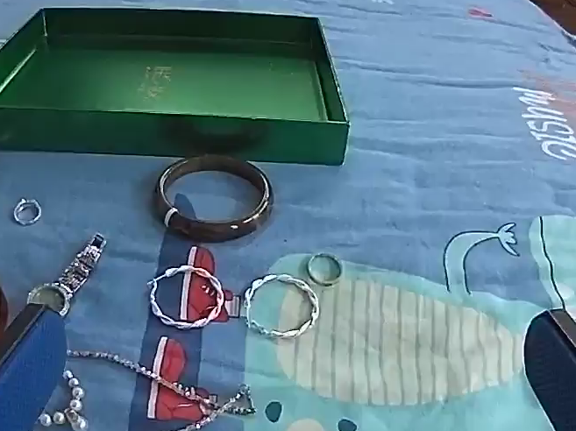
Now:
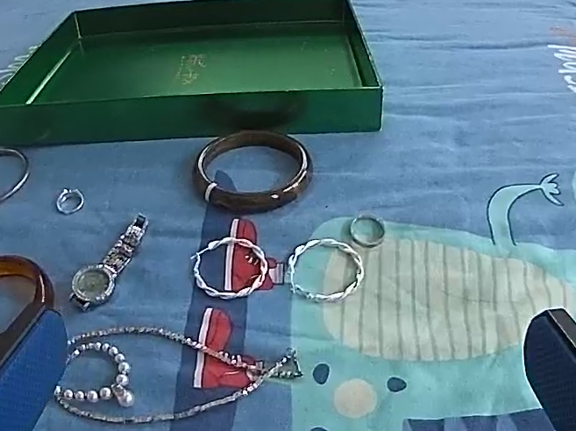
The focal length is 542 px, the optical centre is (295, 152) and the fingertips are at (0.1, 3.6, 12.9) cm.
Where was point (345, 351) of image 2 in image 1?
[298, 390]
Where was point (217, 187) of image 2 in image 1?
[177, 212]
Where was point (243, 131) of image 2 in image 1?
[206, 155]
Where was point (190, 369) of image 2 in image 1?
[144, 399]
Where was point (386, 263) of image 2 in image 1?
[341, 303]
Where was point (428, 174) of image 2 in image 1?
[387, 214]
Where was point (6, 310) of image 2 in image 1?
out of view
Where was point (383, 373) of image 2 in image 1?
[334, 415]
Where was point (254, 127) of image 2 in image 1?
[217, 151]
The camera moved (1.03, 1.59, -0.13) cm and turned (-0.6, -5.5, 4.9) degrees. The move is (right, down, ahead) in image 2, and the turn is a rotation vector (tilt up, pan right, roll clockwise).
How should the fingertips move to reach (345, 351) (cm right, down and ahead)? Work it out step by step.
Match in image 1: (298, 390)
Lens distortion: too large to triangulate
Depth ≈ 24.1 cm
Right of the camera ≈ 2.3 cm
Down from the camera ≈ 9.4 cm
Offset = (right, down, depth) − fingertips = (2.3, 9.4, 24.1) − (0.1, 3.6, 12.9) = (2.2, 5.8, 11.2) cm
Would the fingertips close on that exact spot? no
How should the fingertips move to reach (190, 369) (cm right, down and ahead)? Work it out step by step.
Match in image 1: (144, 399)
Lens distortion: too large to triangulate
Depth ≈ 23.4 cm
Right of the camera ≈ -4.9 cm
Down from the camera ≈ 10.1 cm
Offset = (right, down, depth) − fingertips = (-4.9, 10.1, 23.4) − (0.1, 3.6, 12.9) = (-5.0, 6.5, 10.5) cm
Would the fingertips close on that exact spot? no
